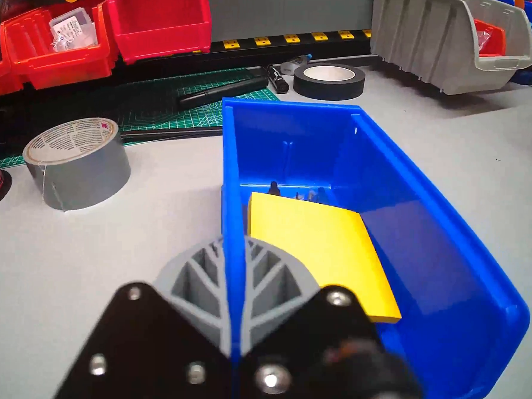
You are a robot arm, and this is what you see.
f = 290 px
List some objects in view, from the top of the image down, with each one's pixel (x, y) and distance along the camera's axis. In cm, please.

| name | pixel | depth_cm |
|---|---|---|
| black tape roll | [328, 81] | 41.1 |
| silver duct tape roll | [81, 163] | 22.8 |

